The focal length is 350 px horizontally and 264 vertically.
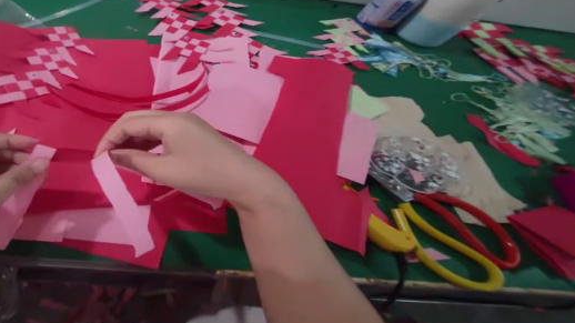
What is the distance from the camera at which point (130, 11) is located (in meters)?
0.440

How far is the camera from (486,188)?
495mm

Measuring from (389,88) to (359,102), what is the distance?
0.077 metres

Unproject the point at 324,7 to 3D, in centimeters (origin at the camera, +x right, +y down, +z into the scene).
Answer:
(7.3, -35.7, 63.5)

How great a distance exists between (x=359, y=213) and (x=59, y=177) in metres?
0.274

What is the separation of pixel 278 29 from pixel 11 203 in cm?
48.4

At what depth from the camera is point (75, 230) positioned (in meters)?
0.277

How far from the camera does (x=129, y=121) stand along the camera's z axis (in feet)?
0.753

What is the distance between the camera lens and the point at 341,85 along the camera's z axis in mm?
489

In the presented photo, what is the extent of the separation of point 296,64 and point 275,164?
0.211m

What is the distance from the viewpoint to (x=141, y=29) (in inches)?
16.86

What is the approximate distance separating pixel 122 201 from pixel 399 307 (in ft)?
3.391

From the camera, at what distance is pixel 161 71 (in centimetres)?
40.2

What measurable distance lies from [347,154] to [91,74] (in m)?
0.306

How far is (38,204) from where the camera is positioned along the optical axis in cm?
27.4

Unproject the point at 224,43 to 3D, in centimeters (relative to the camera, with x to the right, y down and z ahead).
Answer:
(-7.6, -21.4, 47.1)

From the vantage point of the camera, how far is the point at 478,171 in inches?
19.83

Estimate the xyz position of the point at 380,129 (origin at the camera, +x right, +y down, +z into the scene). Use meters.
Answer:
(0.107, -0.054, 0.497)
